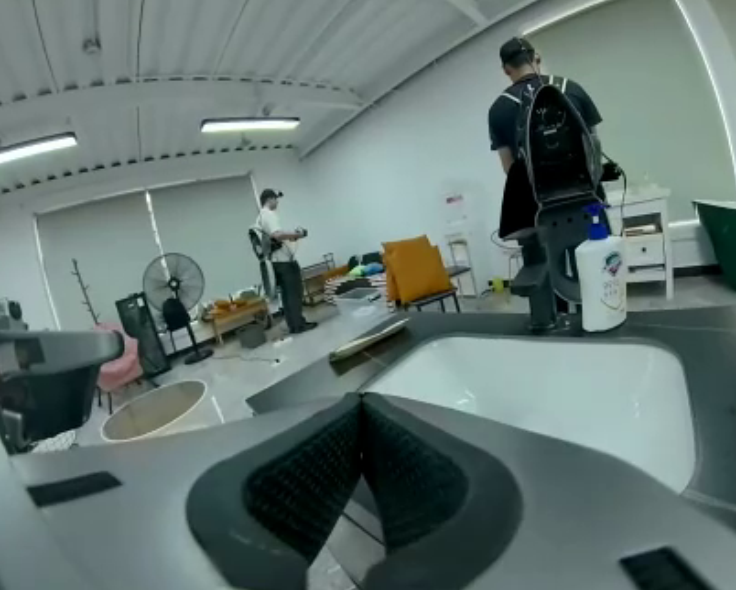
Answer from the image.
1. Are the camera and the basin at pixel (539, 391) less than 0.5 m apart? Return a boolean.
True
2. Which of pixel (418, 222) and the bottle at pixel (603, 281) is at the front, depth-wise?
The bottle at pixel (603, 281).
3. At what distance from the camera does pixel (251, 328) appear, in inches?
About 132.1 in.
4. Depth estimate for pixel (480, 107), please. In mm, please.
About 2378 mm.
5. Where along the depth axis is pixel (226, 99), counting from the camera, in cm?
About 215.8 cm.
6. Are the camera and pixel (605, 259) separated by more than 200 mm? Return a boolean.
True
